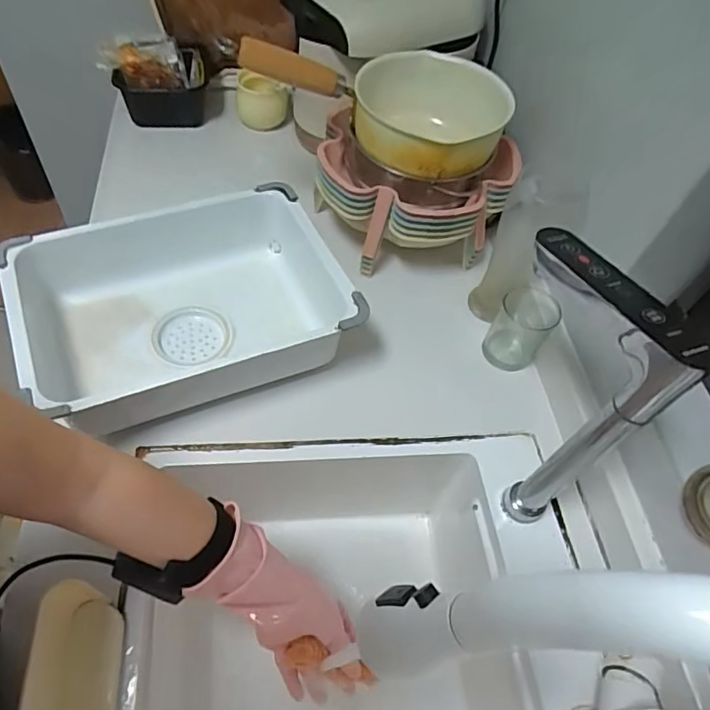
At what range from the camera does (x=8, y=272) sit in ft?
1.754

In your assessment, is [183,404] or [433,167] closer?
[183,404]

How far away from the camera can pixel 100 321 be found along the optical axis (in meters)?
0.609

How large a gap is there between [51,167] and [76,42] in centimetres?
35.6

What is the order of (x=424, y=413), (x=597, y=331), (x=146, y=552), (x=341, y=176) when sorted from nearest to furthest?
(x=146, y=552) < (x=597, y=331) < (x=341, y=176) < (x=424, y=413)

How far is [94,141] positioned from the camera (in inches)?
36.59

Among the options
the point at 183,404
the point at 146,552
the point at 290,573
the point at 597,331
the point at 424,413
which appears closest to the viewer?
the point at 146,552

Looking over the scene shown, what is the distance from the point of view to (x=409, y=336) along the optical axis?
782 mm

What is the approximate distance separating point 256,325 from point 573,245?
458 mm

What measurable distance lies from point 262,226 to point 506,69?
0.477 m

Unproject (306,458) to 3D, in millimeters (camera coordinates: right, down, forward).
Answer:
(-56, 117, 575)

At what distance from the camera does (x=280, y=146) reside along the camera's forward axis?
3.065ft

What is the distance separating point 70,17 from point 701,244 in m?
0.880

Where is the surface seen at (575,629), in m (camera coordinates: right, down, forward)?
(0.077, 0.097, 0.184)

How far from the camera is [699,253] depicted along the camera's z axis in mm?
493

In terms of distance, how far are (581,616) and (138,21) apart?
39.60 inches

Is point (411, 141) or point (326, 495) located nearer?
point (411, 141)

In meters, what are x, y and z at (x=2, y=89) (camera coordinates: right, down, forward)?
(-1.096, -0.820, 1.603)

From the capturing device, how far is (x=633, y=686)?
417 millimetres

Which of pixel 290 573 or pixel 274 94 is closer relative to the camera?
pixel 290 573

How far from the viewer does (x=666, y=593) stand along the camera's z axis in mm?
172

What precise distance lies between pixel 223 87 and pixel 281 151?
6.52 inches

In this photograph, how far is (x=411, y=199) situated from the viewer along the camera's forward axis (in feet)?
2.216
